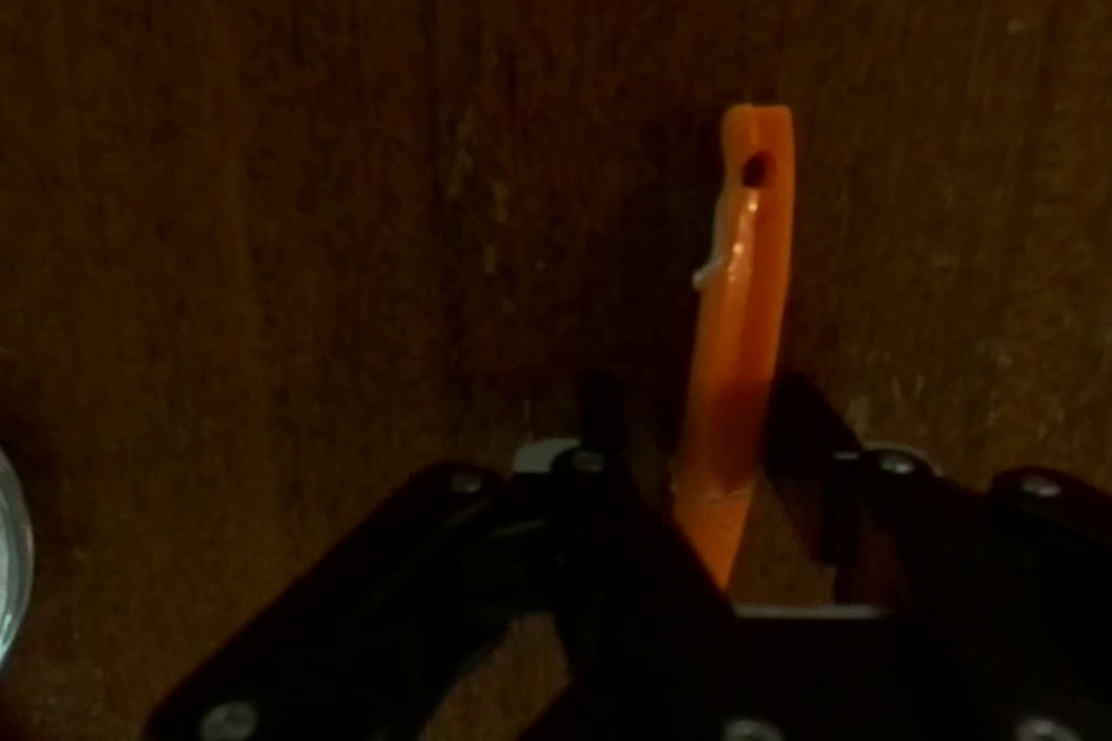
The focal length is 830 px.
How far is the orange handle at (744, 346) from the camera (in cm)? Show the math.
Physical size ≈ 1.6 cm
Endpoints: (695, 338), (778, 352)
Apparent size = √((778 − 695)² + (352 − 338)²) = 84 px
Distance from the camera = focal length × physical size / apparent size = 830 × 1.6 / 84 = 15.8 cm
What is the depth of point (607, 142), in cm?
15.9
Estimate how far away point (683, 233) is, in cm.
16.4
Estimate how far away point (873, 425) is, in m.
0.176
